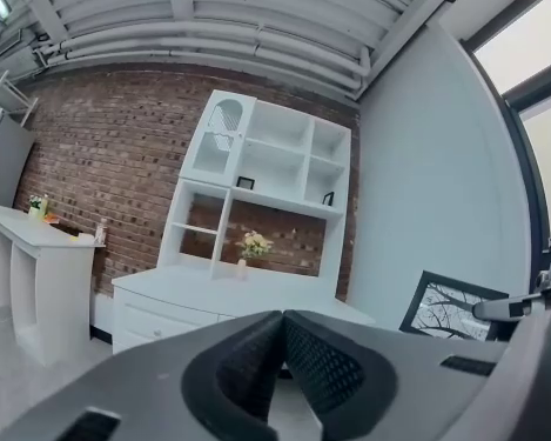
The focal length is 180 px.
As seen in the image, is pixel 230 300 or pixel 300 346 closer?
pixel 300 346

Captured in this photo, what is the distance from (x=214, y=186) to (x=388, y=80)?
69.81 inches

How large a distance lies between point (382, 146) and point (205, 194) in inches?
54.99

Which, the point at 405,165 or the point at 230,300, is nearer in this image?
the point at 230,300

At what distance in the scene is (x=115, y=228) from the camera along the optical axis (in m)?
1.037

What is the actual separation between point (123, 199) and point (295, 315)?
59.16 inches

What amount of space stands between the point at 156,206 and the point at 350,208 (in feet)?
4.930

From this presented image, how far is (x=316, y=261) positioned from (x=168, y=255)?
3.259 ft

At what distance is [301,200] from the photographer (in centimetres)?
99.6

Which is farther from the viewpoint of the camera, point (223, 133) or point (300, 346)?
point (223, 133)

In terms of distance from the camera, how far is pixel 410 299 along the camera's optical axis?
0.795 metres

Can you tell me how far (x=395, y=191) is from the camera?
1.063 meters

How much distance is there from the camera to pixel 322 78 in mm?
1335

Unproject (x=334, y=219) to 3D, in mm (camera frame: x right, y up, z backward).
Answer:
(394, 8, -1149)

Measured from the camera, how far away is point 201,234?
1156 millimetres

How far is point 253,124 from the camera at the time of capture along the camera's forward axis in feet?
3.688

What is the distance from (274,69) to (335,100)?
0.692 metres

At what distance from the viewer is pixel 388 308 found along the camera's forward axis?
92.1 centimetres

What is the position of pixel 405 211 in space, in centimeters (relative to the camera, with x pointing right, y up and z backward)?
(81.8, 5.9, -95.7)

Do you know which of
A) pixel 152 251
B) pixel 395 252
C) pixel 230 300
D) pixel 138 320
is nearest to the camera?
pixel 138 320

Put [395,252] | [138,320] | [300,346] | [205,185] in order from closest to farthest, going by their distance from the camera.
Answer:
[300,346], [138,320], [205,185], [395,252]

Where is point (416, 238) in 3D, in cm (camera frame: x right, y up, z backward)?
(80.9, -10.3, -85.1)

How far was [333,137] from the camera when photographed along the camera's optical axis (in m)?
1.226
